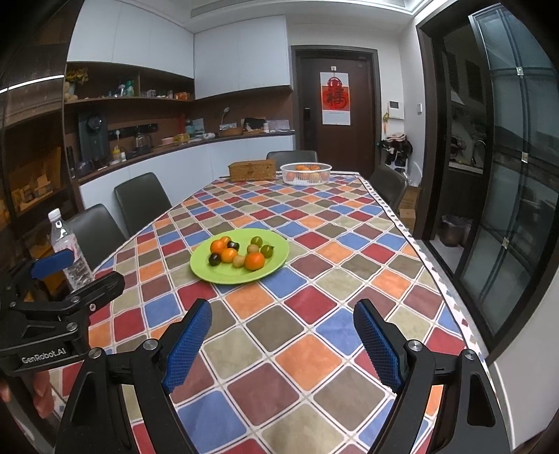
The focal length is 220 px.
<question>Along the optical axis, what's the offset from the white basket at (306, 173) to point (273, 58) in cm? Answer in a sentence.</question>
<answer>Point (273, 58) is farther from the camera than the white basket at (306, 173) by 60 centimeters.</answer>
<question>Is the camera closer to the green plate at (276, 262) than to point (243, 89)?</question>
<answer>yes</answer>
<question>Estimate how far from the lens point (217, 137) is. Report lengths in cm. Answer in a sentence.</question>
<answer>The camera sees point (217, 137) at a depth of 216 centimeters.</answer>
